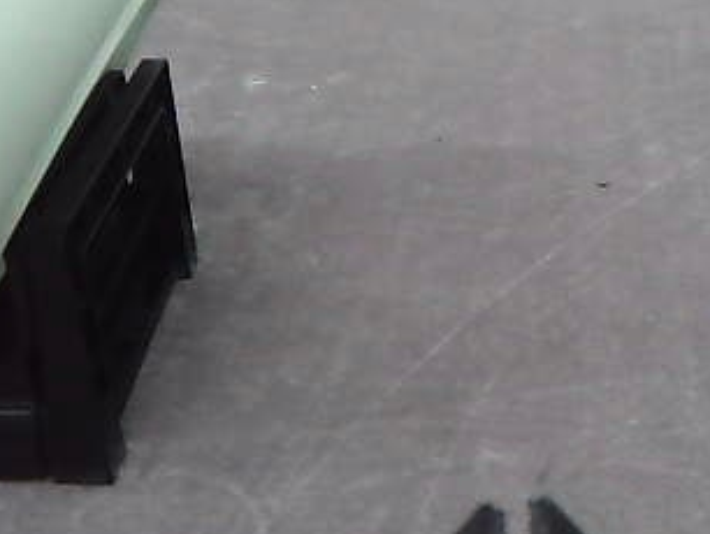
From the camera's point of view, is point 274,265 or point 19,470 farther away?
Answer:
point 274,265
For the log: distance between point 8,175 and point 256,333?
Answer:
~13.8 cm
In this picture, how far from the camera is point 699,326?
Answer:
~35.2 cm
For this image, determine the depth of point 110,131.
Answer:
~30.7 cm
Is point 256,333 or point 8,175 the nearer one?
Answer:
point 8,175
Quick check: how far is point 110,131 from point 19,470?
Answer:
~9.6 cm
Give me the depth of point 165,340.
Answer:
~35.8 cm
